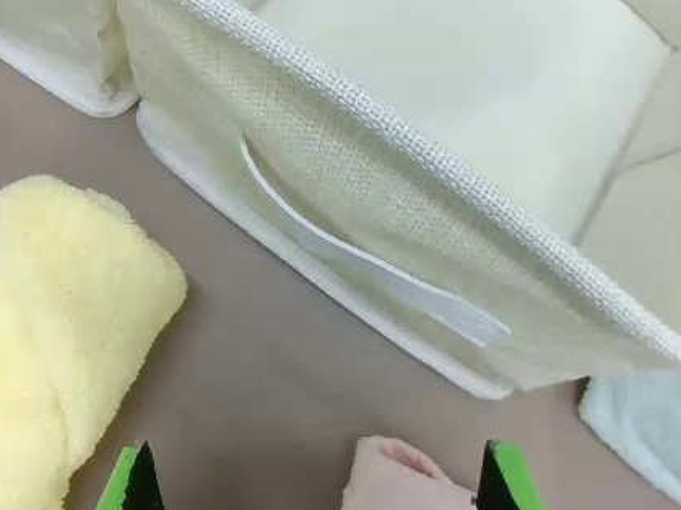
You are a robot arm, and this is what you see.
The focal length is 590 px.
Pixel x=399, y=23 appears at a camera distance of 0.300m.
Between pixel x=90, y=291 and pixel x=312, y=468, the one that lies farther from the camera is pixel x=312, y=468.
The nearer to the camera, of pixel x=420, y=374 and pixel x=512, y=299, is pixel x=512, y=299.
